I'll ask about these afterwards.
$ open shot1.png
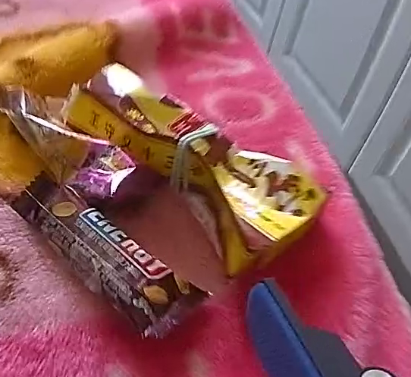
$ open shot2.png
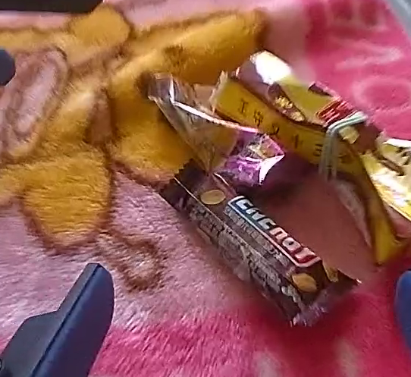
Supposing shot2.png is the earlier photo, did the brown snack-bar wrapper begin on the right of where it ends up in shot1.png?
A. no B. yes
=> B
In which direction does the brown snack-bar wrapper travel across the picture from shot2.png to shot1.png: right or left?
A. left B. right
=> A
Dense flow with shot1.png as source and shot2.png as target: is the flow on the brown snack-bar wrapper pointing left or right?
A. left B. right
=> B
